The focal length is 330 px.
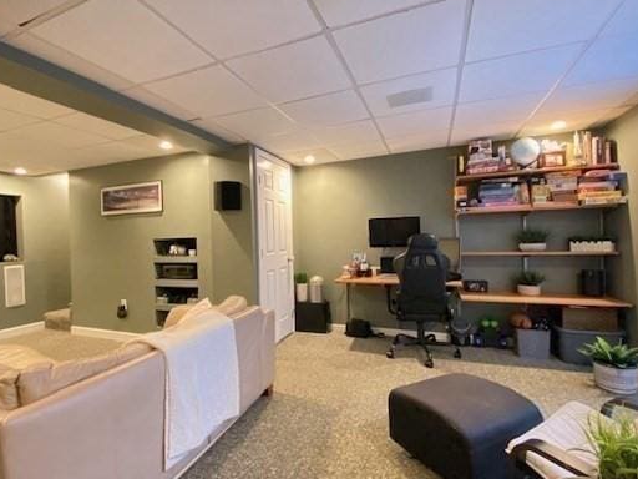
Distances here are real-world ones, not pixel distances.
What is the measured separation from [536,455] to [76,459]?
173 cm

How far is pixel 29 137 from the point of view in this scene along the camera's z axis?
3280 mm

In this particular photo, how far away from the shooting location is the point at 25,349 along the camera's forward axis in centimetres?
263

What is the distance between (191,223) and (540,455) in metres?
3.95

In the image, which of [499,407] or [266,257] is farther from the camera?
[266,257]

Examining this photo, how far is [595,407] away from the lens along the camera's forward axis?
250 centimetres

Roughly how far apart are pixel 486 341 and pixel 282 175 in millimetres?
3235

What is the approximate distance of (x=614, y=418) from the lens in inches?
54.8

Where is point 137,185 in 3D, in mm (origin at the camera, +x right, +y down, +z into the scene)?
(-2466, -735, 4440)

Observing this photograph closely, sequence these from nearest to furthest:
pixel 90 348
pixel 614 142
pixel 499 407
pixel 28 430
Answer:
1. pixel 28 430
2. pixel 499 407
3. pixel 614 142
4. pixel 90 348

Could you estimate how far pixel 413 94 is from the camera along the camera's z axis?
2.59m

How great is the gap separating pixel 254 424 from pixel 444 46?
2707 mm

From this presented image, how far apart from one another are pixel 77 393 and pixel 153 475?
0.65 metres

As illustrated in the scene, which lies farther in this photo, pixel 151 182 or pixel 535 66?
pixel 151 182

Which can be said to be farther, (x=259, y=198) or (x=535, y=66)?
(x=259, y=198)

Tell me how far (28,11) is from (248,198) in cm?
238

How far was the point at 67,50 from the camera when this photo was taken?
1.80 m

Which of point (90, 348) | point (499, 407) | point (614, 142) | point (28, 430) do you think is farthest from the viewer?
point (90, 348)

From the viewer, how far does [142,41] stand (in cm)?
175

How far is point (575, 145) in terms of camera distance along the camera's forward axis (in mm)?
3567

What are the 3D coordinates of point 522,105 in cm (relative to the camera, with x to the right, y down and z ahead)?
(174, -115, 294)

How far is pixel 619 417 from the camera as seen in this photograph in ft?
3.48

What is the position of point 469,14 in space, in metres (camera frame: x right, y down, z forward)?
(0.73, -1.10, 1.67)
